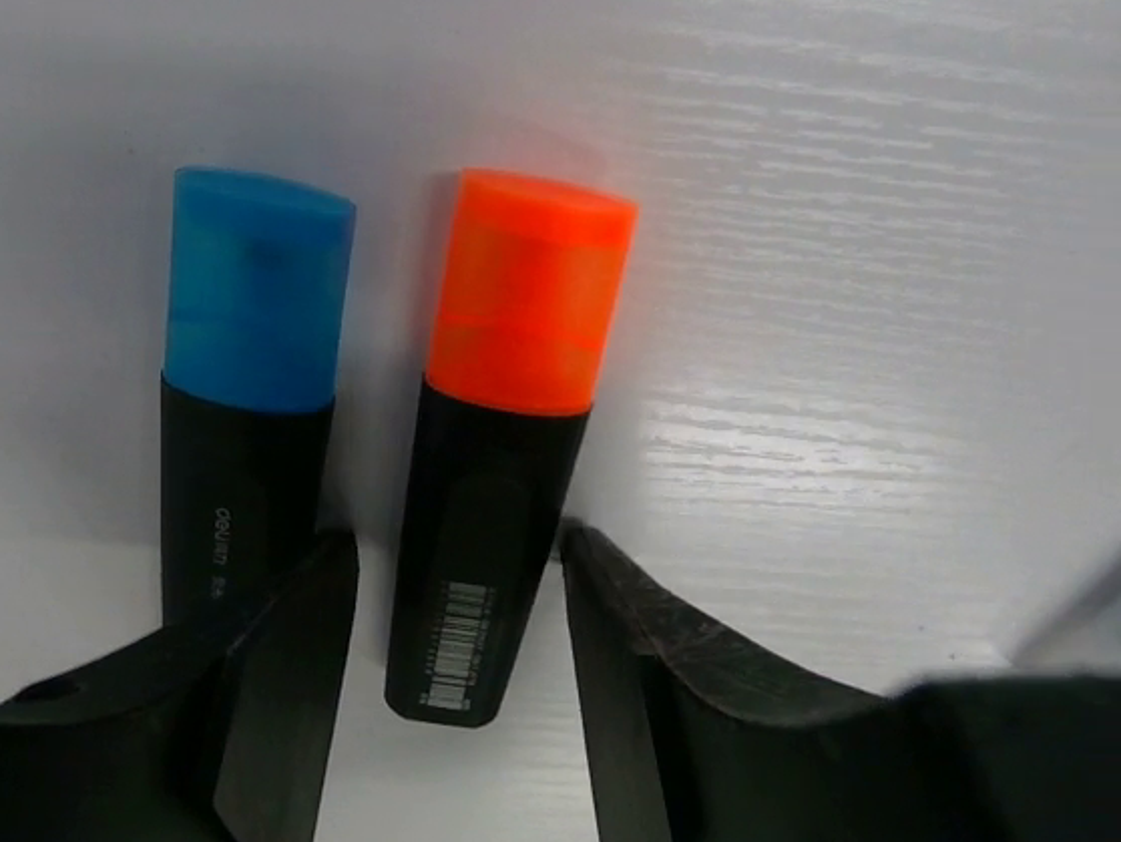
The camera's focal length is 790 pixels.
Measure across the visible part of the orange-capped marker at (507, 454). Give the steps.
Real span: about 2.5 cm
Endpoints: (417, 437), (571, 466)
Span in the image = sqrt((571 - 417)^2 + (466 - 437)^2) = 157 px
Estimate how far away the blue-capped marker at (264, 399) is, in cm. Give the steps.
Real span: about 2.6 cm
Endpoints: (164, 394), (332, 404)
Span in the image = sqrt((332 - 164)^2 + (404 - 394)^2) = 168 px
Distance from the camera = focal length * real span / span in the image = 790 * 2.6 / 168 = 12.2 cm
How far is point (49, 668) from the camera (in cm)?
16.6
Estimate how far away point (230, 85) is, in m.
0.11
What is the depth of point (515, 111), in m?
0.12
